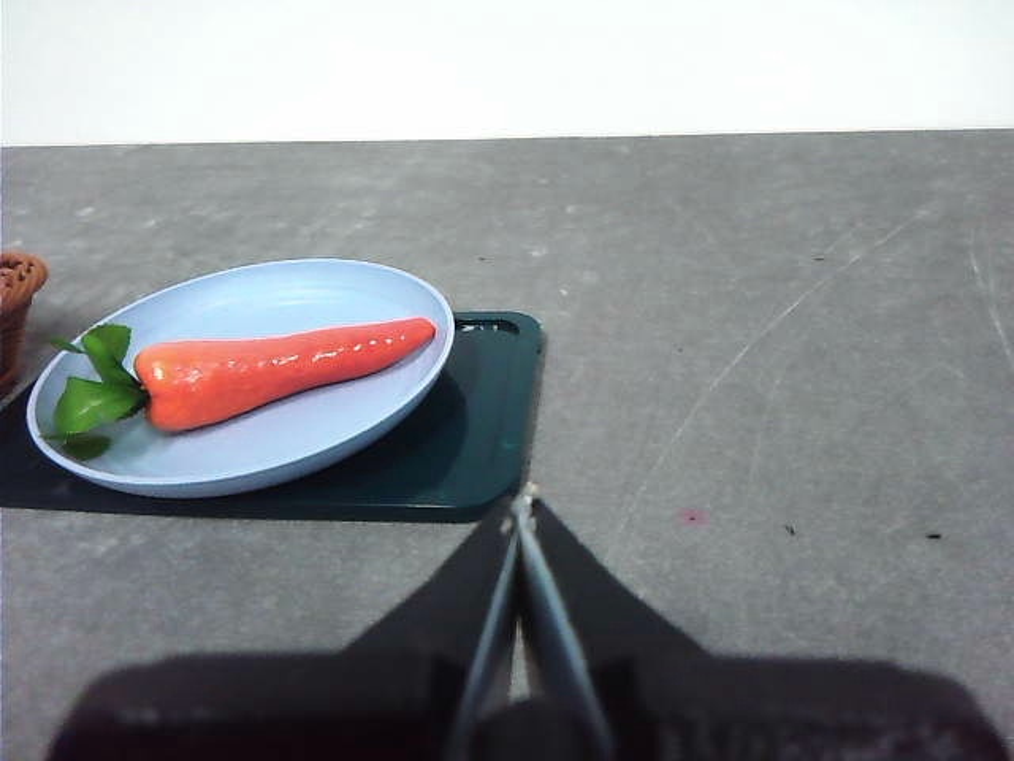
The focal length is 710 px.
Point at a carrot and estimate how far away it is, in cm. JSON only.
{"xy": [198, 384], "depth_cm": 32.1}
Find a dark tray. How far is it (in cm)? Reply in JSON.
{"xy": [452, 460], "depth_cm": 32.0}
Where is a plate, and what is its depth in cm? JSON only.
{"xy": [301, 435], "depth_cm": 33.6}
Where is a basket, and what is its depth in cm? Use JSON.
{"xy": [22, 270], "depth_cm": 37.5}
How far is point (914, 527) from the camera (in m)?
0.278
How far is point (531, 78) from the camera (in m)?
0.704
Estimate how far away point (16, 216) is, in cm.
62.9
